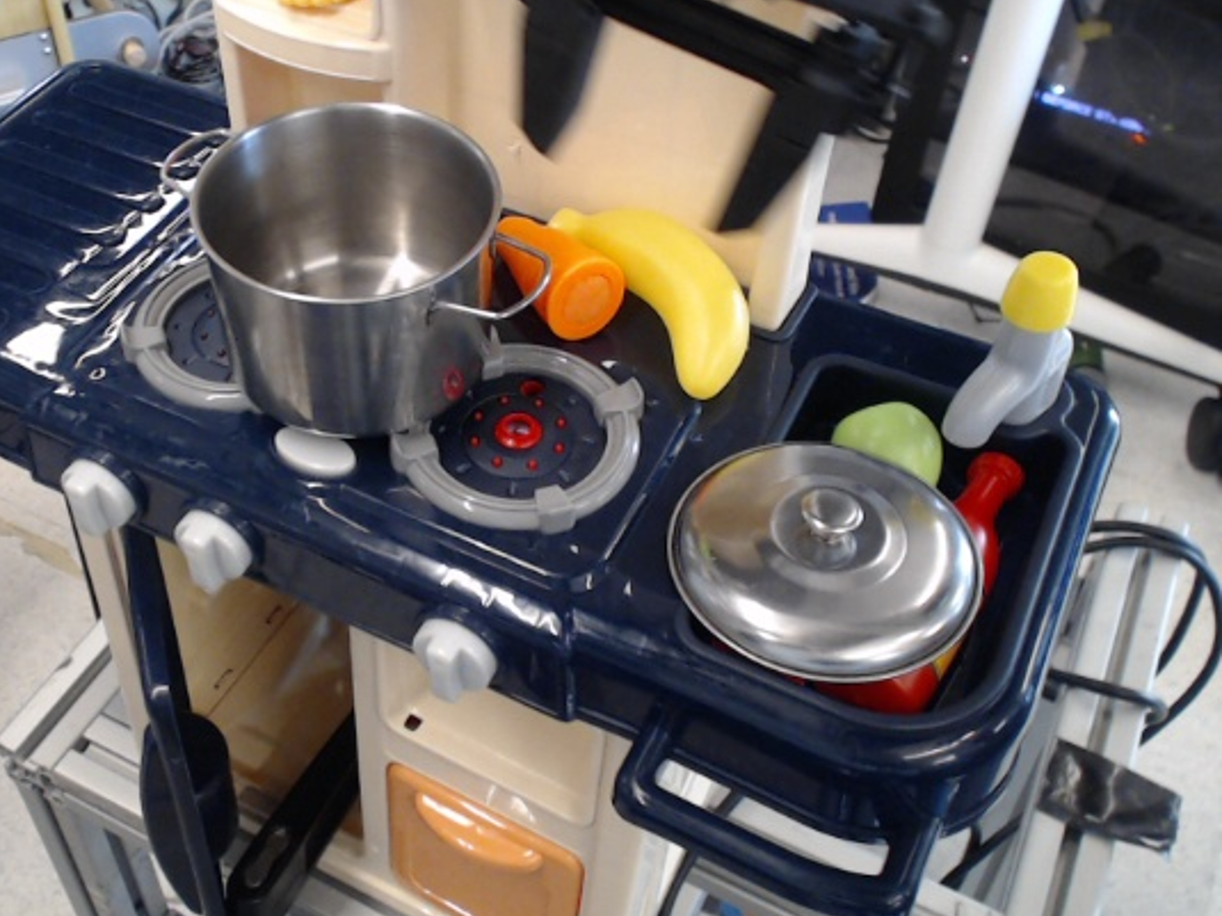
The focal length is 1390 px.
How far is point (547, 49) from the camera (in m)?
0.334
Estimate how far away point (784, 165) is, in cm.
32.9
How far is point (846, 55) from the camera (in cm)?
31.4
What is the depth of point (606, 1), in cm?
33.0
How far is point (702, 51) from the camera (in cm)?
32.9
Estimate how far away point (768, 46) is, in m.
0.321
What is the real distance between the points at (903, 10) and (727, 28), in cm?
3.9
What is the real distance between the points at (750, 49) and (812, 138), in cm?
2.5
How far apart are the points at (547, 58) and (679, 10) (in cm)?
3.4
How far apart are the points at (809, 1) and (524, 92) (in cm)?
7.5
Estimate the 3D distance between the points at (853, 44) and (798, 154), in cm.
2.7
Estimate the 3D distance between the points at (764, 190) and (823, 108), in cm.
2.8
